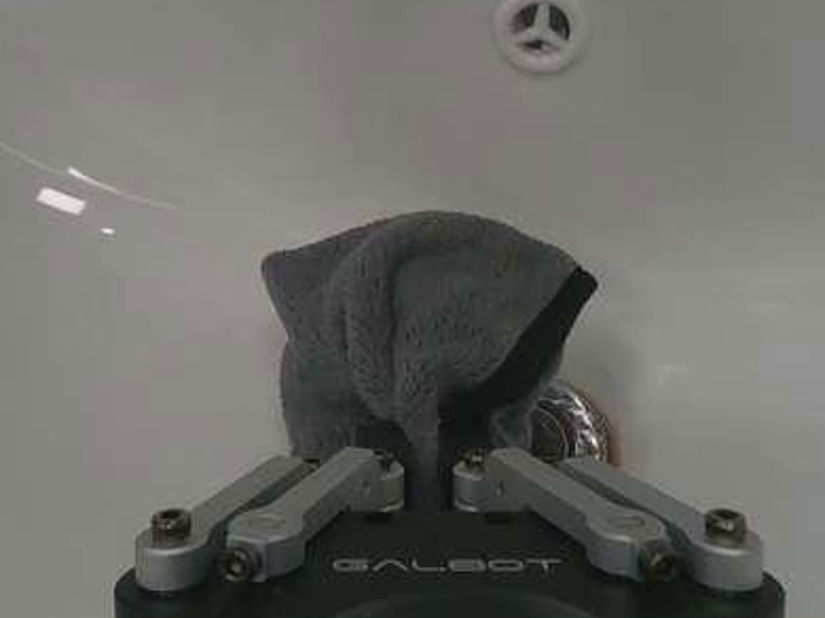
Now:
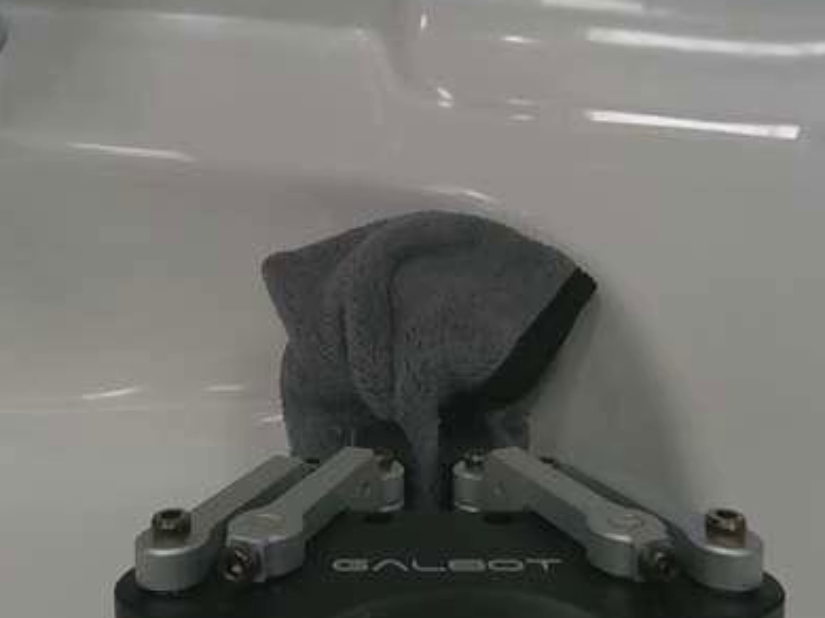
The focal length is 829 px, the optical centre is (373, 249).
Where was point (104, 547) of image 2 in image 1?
[820, 449]
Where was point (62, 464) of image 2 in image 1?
[733, 350]
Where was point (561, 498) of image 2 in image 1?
on the gripper
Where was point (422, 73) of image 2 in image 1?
out of view
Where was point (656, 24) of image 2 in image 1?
out of view
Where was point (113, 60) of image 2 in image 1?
out of view
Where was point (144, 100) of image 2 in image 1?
out of view
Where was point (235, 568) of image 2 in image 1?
on the gripper
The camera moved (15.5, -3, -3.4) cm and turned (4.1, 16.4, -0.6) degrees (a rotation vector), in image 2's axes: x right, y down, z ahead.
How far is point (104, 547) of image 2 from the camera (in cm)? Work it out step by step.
Same point in image 1: (820, 449)
Lens distortion: small
Without the rotation = (820, 449) rotated by (-4.1, -16.4, 0.6) degrees = (551, 493)
Shift in x = 551 - 104 = 447 px
Pixels from centre = 551 - 373 = 178 px
Depth = (focal length * move right - pixels from centre * move ahead) / shift = (829 * 15.5 - 178 * (-3.4)) / 447 = (12849.5 - (-605.2)) / 447 = 13454.7 / 447 = 30.1 cm
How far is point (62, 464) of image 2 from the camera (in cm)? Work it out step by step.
Same point in image 1: (733, 350)
Lens distortion: small
Without the rotation = (733, 350) rotated by (-4.1, -16.4, 0.6) degrees = (477, 403)
Shift in x = 477 - 62 = 415 px
Pixels from centre = 477 - 373 = 104 px
Depth = (focal length * move right - pixels from centre * move ahead) / shift = (829 * 15.5 - 104 * (-3.4)) / 415 = (12849.5 - (-353.6)) / 415 = 13203.1 / 415 = 31.8 cm
